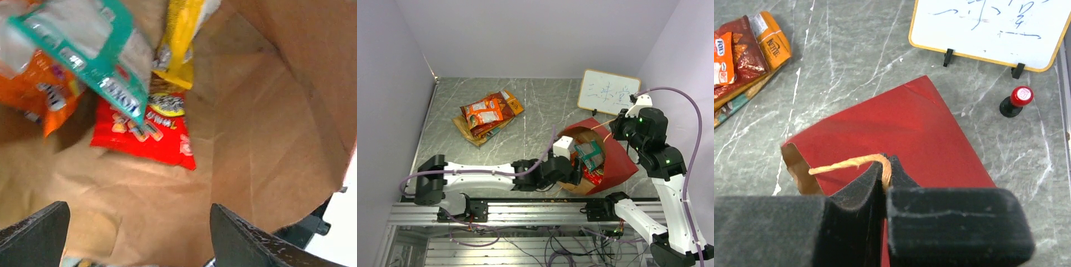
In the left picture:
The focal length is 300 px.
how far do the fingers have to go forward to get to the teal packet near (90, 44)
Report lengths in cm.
Around 17.1 cm to go.
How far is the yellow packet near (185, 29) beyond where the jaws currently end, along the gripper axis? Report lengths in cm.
24.8 cm more.
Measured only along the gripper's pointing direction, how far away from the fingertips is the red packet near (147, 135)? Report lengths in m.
The red packet near (147, 135): 0.138 m.
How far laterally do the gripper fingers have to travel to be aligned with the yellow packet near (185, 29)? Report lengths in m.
It's 0.034 m right.
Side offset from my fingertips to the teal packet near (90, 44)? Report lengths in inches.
2.2 in left, roughly.
